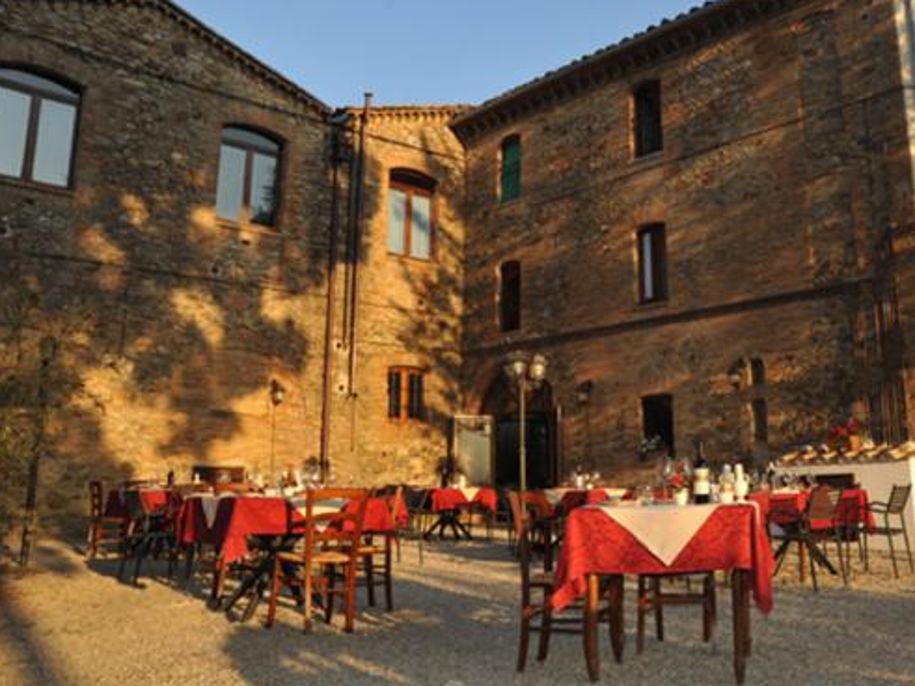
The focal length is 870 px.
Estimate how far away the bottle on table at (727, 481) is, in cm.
581.2
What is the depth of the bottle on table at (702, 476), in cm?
541.8
